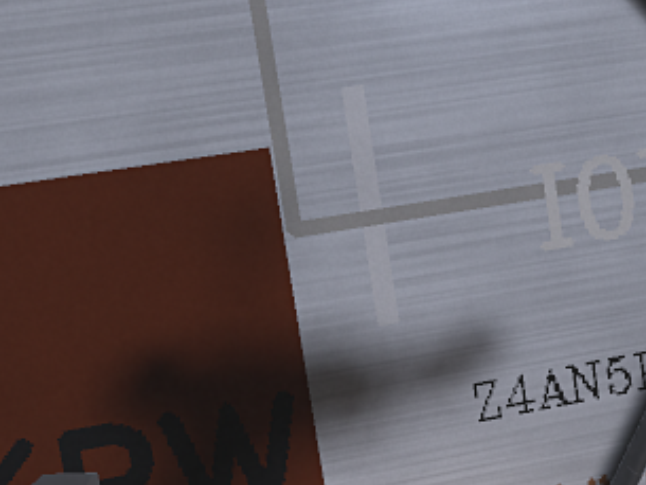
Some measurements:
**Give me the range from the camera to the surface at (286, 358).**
Measured from the camera, the surface at (286, 358) is 18.0 cm away.

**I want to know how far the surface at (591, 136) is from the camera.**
The range from the camera to the surface at (591, 136) is 18.6 cm.

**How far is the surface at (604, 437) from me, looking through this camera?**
The z-distance from the camera to the surface at (604, 437) is 18.7 cm.

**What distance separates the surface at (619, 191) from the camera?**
The range from the camera to the surface at (619, 191) is 18.6 cm.

